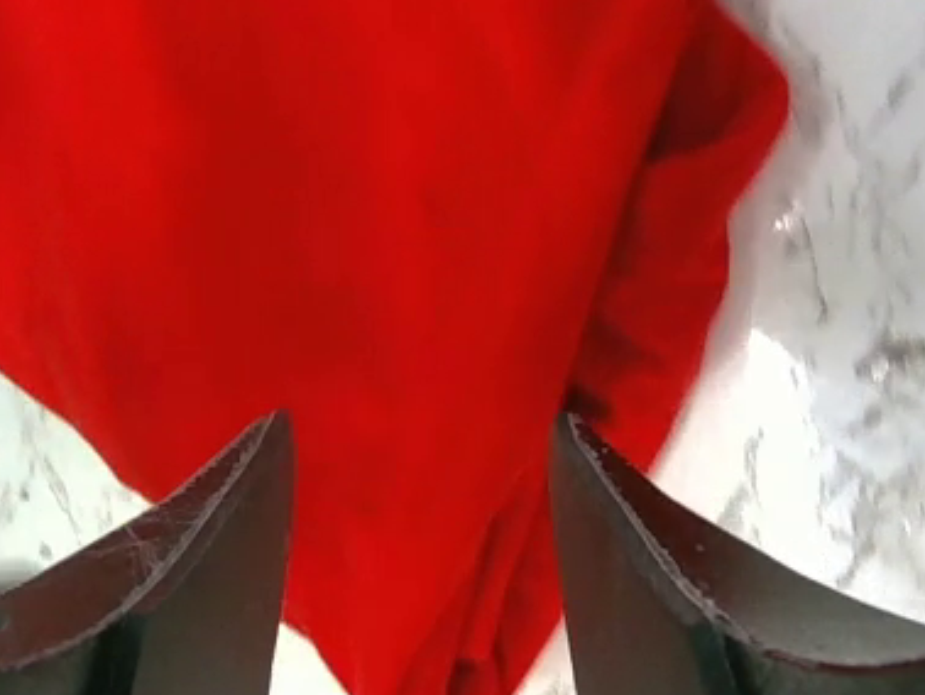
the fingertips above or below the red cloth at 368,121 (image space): Below.
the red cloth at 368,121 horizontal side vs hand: Left.
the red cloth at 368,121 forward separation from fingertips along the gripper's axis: 0.08 metres.
